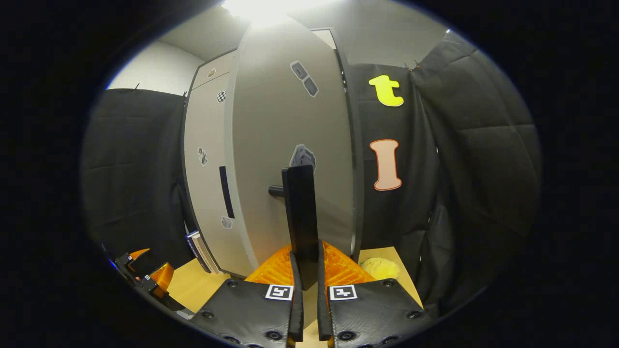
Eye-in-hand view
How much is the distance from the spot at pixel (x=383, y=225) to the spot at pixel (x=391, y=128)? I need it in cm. 61.6 cm
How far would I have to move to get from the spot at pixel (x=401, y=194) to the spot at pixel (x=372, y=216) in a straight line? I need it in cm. 21.5 cm
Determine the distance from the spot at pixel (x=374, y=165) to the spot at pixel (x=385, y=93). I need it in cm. 52.1 cm
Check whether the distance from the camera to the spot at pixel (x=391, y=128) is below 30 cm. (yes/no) No
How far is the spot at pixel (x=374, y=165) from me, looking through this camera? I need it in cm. 77.4 cm
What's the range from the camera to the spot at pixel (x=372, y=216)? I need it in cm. 79.4 cm
